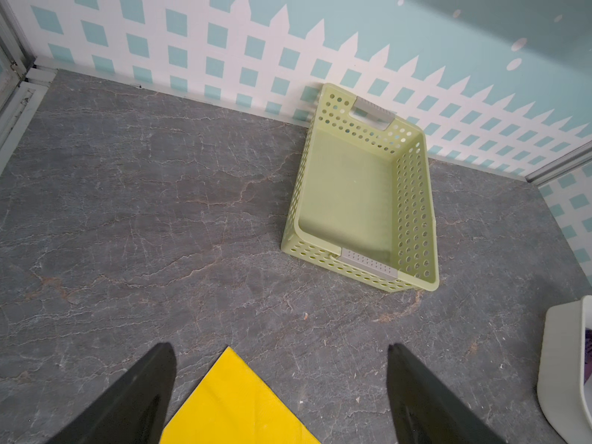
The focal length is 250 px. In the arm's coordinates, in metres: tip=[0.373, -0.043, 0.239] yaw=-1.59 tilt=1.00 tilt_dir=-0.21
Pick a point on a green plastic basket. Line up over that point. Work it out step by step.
Green plastic basket: at (360, 227)
Where the gripper would land: (217, 364)
Offset right in the picture ≈ 0.218 m
Offset up in the picture ≈ 0.191 m
Picture right, in the arm's axes = (cos(yaw), sin(yaw)) = (cos(-1.59), sin(-1.59)) = (-0.019, -1.000)
Picture up, in the arm's axes = (-sin(yaw), cos(yaw)) = (1.000, -0.019)
Move = offset right × picture right + offset up × picture up = 0.218 × (-0.019, -1.000) + 0.191 × (1.000, -0.019) = (0.187, -0.222) m
Goal = tip + move = (0.373, -0.043) + (0.187, -0.222) = (0.560, -0.265) m
Length of the move = √(0.187² + (-0.222)²) = 0.290 m
Lined up before the move (within 0.02 m)? 0.290 ≥ 0.02, so no
